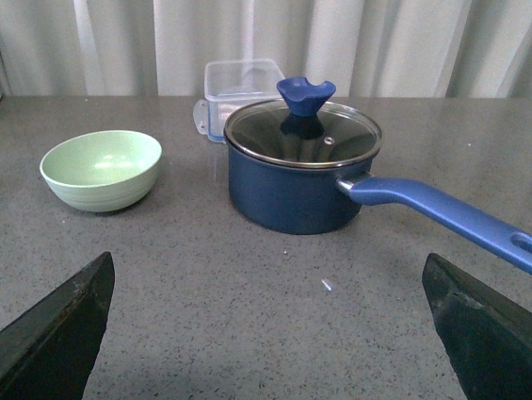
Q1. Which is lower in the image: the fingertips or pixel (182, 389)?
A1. Pixel (182, 389).

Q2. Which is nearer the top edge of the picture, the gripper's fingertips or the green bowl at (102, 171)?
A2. The green bowl at (102, 171).

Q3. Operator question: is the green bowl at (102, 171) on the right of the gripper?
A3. No.

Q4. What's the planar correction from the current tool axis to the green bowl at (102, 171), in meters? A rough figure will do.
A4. Left 0.18 meters, down 0.17 meters.

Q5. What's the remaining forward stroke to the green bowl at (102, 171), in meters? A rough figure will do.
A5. About 0.35 meters.

